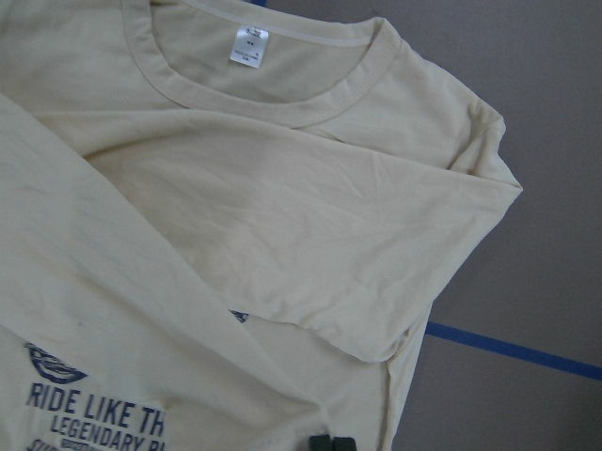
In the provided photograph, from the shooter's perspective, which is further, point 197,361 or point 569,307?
point 569,307

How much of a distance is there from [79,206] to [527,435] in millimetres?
355

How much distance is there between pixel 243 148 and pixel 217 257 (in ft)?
0.26

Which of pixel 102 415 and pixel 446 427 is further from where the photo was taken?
pixel 446 427

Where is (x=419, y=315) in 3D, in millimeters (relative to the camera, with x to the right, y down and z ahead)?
(87, 64, 323)

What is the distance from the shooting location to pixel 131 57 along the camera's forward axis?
298 mm

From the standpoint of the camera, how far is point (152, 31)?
29.8cm

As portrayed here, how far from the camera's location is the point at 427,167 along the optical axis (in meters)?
0.31

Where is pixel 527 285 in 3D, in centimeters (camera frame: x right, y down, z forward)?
(16.8, 4.3, 32.6)

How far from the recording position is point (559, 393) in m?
0.33

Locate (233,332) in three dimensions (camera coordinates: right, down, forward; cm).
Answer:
(-3.3, 5.1, 21.5)

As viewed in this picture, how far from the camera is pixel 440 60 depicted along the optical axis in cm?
30.9

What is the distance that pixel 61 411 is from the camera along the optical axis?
0.31m

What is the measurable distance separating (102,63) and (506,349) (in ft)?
1.17

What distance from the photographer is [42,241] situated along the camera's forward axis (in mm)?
237

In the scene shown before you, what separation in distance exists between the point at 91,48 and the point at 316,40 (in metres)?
0.15

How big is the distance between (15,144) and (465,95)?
0.29 meters

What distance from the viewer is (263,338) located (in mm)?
317

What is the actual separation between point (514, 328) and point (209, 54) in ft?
0.97

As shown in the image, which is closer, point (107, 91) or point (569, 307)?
point (107, 91)

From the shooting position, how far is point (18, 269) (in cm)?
24.0

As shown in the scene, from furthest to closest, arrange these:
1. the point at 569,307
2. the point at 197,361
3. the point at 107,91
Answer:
1. the point at 569,307
2. the point at 107,91
3. the point at 197,361

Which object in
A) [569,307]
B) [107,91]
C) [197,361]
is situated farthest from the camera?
[569,307]
